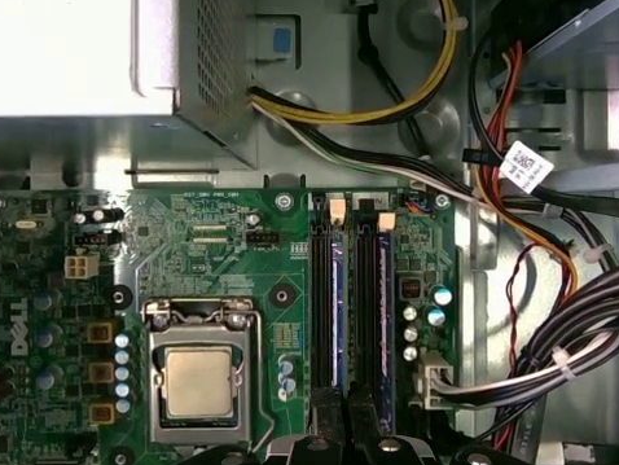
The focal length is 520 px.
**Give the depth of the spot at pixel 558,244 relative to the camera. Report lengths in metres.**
Looks like 0.220 m.

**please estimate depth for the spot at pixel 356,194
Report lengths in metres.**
I'd estimate 0.234 m.

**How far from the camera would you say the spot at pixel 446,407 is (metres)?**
0.209 m or so.

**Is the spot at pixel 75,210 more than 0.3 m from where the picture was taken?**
no

